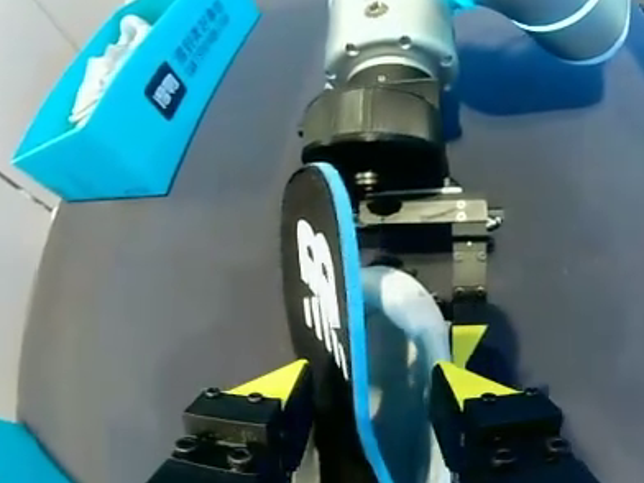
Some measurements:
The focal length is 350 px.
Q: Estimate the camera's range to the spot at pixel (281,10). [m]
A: 0.495 meters
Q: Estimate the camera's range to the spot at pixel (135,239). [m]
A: 0.380 meters
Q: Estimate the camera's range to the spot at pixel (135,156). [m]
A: 0.335 meters
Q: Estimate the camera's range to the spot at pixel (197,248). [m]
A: 0.336 meters
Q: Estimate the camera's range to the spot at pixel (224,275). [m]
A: 0.314 meters
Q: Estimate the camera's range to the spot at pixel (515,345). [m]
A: 0.208 meters
